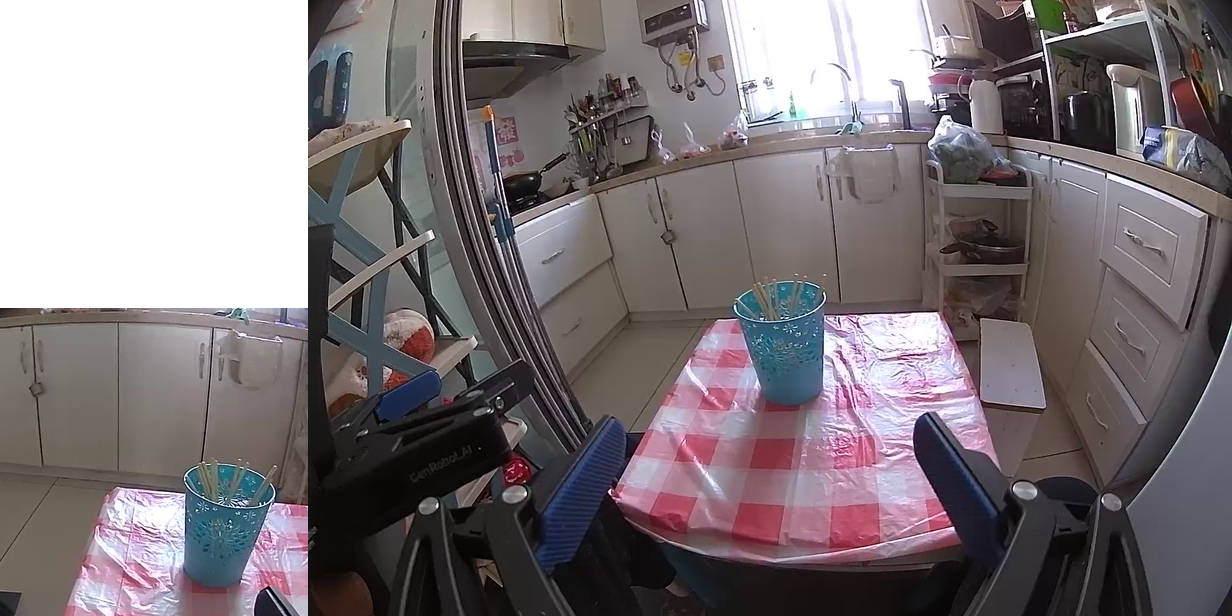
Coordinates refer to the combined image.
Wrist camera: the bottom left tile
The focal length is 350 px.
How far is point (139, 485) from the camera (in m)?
1.607
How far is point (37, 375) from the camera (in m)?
1.423
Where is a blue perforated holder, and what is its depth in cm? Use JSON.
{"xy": [226, 527], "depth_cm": 44.3}
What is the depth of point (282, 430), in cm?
131.5
